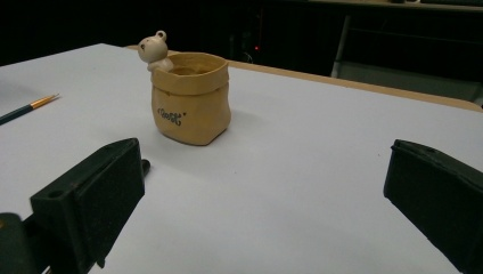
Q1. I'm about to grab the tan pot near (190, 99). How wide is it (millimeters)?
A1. I'd say 76 mm.

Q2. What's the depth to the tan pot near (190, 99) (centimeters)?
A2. Close to 22.8 cm.

